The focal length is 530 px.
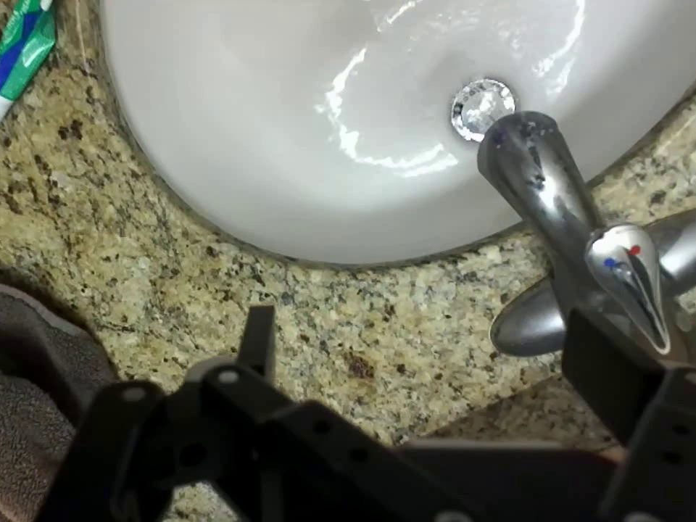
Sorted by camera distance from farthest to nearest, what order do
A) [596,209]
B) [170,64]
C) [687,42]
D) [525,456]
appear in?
1. [170,64]
2. [687,42]
3. [596,209]
4. [525,456]

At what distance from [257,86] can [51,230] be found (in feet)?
0.640

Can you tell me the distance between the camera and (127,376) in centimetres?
44.8

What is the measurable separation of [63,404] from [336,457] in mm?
413

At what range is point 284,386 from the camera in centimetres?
43.2

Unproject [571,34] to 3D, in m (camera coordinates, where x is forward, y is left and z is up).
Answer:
(0.323, -0.132, 0.134)

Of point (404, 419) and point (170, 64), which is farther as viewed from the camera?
point (404, 419)

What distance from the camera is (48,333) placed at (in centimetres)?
40.7

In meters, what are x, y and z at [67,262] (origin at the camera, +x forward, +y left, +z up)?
(0.409, 0.221, -0.001)

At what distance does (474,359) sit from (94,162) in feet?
1.023

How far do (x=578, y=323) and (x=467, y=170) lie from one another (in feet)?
0.733

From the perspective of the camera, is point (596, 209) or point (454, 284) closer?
point (596, 209)

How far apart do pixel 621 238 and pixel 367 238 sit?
187 millimetres

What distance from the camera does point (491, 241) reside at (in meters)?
0.369

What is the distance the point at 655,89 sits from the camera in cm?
32.8

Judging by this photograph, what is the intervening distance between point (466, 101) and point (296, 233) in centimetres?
14.7

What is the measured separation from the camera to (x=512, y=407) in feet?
1.308

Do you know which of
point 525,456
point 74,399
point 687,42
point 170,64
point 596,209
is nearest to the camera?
point 525,456

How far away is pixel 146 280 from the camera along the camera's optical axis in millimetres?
408

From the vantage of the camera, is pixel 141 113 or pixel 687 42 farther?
pixel 141 113

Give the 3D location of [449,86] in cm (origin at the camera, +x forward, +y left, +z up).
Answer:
(34.5, -6.5, 11.2)

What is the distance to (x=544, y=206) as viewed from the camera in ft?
0.903

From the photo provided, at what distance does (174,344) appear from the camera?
16.89 inches
